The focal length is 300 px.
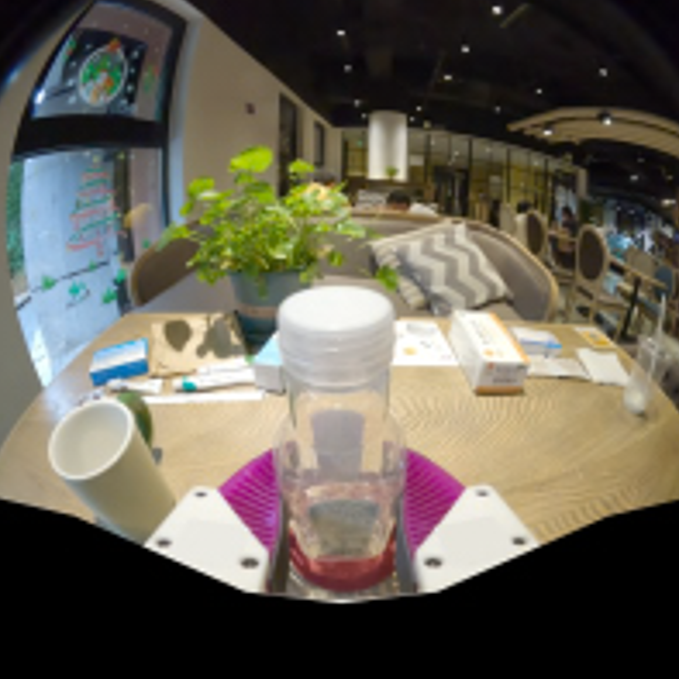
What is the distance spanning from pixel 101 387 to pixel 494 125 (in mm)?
6671

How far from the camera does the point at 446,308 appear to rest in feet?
3.65

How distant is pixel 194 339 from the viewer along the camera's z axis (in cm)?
42.0

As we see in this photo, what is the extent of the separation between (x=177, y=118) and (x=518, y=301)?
2075 mm

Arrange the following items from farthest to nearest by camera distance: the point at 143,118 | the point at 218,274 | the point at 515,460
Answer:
the point at 143,118 > the point at 218,274 > the point at 515,460

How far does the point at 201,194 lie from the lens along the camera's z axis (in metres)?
0.34

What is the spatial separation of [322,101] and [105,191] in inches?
187.91

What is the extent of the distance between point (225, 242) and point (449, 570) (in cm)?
42.9

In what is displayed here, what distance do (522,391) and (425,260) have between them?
0.91 metres

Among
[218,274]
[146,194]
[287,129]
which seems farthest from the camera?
[287,129]

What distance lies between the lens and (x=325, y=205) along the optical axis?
391 mm

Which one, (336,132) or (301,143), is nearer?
(301,143)

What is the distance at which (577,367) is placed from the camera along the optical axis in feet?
1.32

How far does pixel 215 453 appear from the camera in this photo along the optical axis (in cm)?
27.0

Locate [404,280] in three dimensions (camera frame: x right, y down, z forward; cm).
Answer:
(27.6, -24.7, 123.8)

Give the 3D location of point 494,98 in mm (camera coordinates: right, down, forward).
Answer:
(2526, -3895, 3130)

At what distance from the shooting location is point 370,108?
395.3 cm

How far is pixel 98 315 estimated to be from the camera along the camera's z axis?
3.416ft

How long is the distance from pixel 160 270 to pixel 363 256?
950mm

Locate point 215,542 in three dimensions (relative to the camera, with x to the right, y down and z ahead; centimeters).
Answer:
(-3.7, 6.1, 6.8)

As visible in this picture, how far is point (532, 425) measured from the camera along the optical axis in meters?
0.30

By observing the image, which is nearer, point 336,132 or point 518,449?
point 518,449
